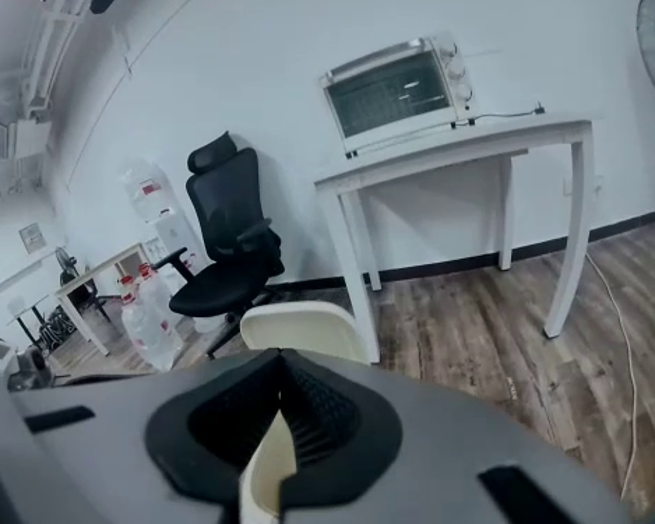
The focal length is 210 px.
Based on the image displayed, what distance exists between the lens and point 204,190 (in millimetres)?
1042

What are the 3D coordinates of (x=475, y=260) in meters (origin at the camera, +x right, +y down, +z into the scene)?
(0.811, 0.004, 1.072)

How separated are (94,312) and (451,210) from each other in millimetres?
4692

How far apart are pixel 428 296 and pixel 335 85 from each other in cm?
98.9

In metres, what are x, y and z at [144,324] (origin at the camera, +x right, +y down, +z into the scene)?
(-1.036, 0.395, 0.918)

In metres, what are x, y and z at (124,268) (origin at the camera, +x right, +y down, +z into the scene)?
(-2.485, 0.141, 1.879)

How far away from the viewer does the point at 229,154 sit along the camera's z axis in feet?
3.189

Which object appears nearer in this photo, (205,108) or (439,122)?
(439,122)

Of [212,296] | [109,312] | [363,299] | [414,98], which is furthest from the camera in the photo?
[109,312]

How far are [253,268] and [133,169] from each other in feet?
3.953

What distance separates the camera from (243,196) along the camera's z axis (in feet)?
3.306

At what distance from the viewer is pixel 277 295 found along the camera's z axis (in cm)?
140.4

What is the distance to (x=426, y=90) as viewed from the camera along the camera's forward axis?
1.445 feet

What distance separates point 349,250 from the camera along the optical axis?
608 millimetres

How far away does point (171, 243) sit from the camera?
1.209 m

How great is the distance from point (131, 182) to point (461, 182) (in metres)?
1.984

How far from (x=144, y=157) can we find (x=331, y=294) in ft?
5.741

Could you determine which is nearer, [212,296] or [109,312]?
[212,296]

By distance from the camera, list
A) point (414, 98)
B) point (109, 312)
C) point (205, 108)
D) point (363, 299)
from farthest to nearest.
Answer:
point (109, 312) → point (205, 108) → point (363, 299) → point (414, 98)

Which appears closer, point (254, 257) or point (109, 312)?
point (254, 257)

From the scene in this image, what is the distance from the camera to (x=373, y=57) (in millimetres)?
410

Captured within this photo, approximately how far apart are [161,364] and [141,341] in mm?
186

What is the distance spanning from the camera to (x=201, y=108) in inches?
35.55
